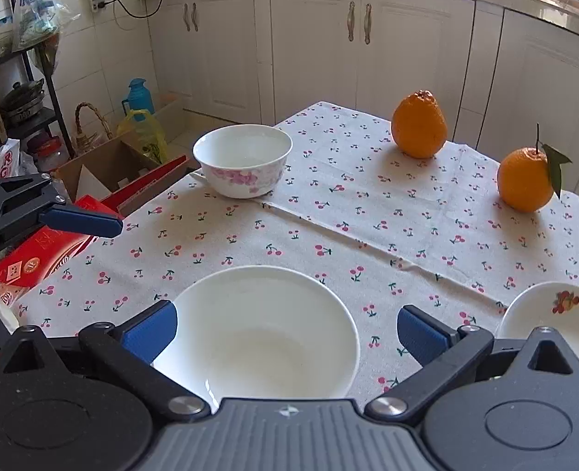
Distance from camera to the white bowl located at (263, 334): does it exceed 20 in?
No.

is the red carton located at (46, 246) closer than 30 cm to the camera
No.

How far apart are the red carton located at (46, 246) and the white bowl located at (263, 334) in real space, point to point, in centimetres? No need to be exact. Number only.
56

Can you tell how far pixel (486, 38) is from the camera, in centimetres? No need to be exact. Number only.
76

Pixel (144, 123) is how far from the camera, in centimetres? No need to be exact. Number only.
125

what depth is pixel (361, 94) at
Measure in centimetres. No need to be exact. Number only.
115

